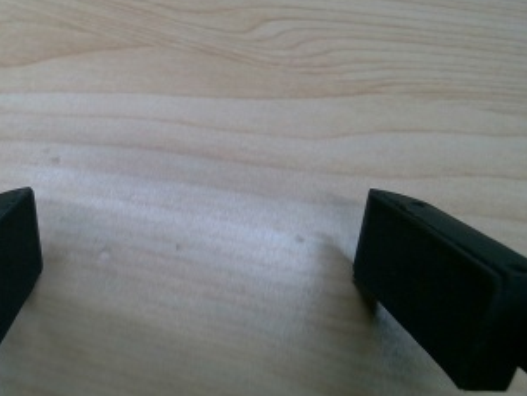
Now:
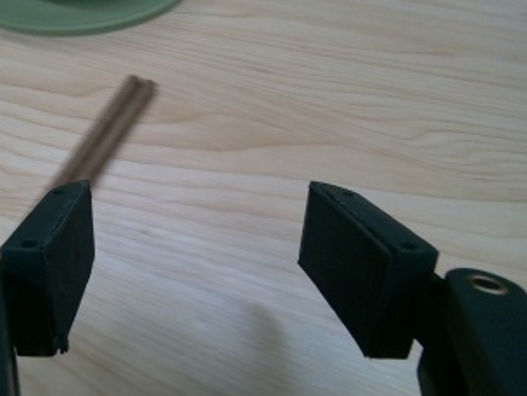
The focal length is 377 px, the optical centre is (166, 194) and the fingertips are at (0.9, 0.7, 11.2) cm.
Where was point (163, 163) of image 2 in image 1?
out of view
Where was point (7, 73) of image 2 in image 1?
out of view
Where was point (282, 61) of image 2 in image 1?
out of view
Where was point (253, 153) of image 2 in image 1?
[48, 65]
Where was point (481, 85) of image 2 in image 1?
out of view
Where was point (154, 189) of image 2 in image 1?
out of view
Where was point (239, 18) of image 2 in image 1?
out of view
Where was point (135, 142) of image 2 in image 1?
out of view
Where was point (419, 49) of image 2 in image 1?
out of view
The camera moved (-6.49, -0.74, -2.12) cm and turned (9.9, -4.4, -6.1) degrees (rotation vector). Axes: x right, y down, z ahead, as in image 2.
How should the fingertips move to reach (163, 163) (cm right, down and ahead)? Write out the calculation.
In image 1: out of view, so can't triangulate
Depth ≈ 15.9 cm
Right of the camera = (x − centre x) × depth ÷ focal length = (163 − 166) × 15.9 ÷ 377 = -0.1 cm
Down from the camera = (y − centre y) × depth ÷ focal length = (163 − 194) × 15.9 ÷ 377 = -1.3 cm
Offset = (right, down, depth) − fingertips = (-0.1, -1.3, 15.9) − (0.9, 0.7, 11.2) = (-1.0, -2.0, 4.7) cm
If I closed now, would that point be between the fingertips? no
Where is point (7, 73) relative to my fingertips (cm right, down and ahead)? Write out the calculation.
In image 1: out of view, so can't triangulate
Depth ≈ 19.8 cm
Right of the camera = (x − centre x) × depth ÷ focal length = (7 − 166) × 19.8 ÷ 377 = -8.4 cm
Down from the camera = (y − centre y) × depth ÷ focal length = (73 − 194) × 19.8 ÷ 377 = -6.4 cm
Offset = (right, down, depth) − fingertips = (-8.4, -6.4, 19.8) − (0.9, 0.7, 11.2) = (-9.3, -7.1, 8.6) cm
If I closed now, would that point be between the fingertips? no
